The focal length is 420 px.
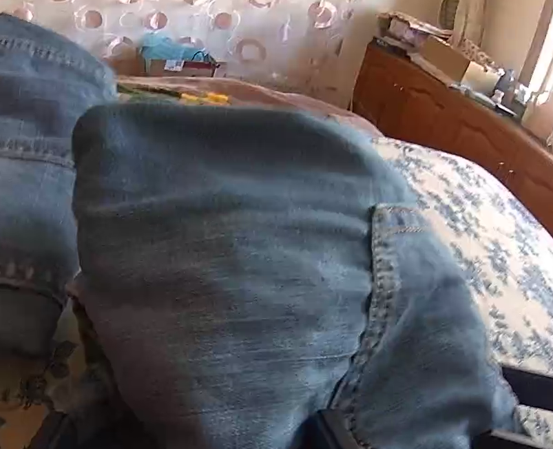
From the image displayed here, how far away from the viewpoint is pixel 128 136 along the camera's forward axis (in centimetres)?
12.8

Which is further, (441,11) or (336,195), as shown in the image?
(441,11)

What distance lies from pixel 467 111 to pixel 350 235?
1.773m

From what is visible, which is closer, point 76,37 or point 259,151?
point 259,151

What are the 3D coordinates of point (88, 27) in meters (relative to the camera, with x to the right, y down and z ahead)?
(-0.789, -0.948, 1.659)

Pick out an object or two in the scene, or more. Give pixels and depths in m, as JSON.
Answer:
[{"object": "jeans", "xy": [251, 279], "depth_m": 0.110}, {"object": "wooden sideboard", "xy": [506, 149], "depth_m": 1.459}]

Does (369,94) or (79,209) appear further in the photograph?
(369,94)

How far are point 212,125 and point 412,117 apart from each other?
2.002 metres

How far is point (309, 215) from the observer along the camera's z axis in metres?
0.130

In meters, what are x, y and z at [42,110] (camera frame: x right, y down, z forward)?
(-0.130, -0.072, 0.213)

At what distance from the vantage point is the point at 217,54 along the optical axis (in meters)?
1.968

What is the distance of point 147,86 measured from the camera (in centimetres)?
120.9

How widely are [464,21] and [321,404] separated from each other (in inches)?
91.23

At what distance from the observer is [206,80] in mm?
1352

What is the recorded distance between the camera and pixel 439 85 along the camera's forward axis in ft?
5.826

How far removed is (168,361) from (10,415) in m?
0.081

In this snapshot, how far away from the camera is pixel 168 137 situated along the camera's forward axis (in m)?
0.133

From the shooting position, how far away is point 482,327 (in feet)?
0.502
